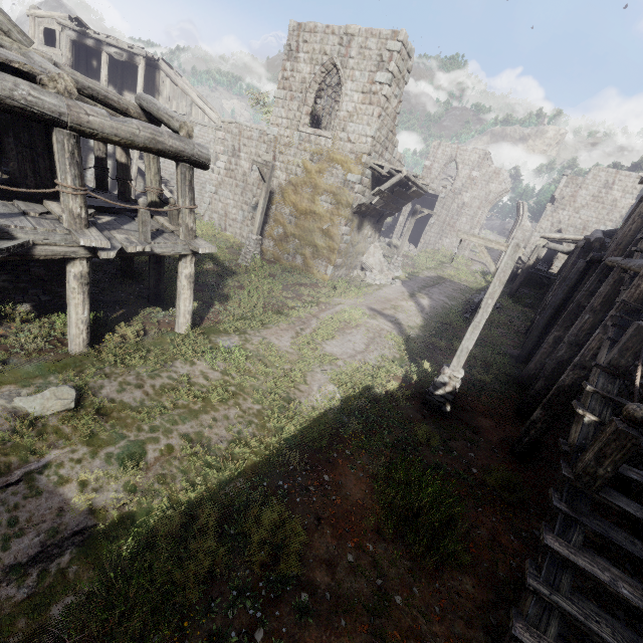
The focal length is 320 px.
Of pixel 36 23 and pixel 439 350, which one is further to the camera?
pixel 36 23

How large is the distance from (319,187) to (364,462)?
553 inches

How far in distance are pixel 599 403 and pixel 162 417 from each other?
767 cm

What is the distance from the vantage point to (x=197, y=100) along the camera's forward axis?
24.2 metres

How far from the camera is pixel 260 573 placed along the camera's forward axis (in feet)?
13.7

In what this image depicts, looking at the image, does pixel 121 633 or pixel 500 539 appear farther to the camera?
pixel 500 539

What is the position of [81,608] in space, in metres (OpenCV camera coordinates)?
(-2.60, 3.12, 3.49)

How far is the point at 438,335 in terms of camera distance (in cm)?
1455

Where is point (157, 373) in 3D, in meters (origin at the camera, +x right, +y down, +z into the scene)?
(-3.67, 1.16, 7.18)

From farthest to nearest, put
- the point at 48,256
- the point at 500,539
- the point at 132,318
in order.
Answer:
the point at 132,318 > the point at 48,256 > the point at 500,539

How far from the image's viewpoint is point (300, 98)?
16203 millimetres

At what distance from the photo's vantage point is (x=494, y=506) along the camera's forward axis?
21.0ft

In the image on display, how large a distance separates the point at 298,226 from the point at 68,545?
1596 centimetres

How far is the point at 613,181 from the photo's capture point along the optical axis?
28609 millimetres

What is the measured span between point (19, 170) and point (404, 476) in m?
10.6

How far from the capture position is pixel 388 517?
5.57 m

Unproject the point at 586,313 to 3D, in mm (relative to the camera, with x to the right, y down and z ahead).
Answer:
(7147, -203, 8680)

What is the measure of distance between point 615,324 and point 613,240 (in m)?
7.82

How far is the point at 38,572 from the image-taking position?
359 cm

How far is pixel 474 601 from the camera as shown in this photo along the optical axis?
4605 millimetres

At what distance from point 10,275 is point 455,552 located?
36.3 feet

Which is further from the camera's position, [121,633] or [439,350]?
[439,350]

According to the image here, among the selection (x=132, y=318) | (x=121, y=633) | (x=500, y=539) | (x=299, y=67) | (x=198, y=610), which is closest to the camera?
(x=121, y=633)
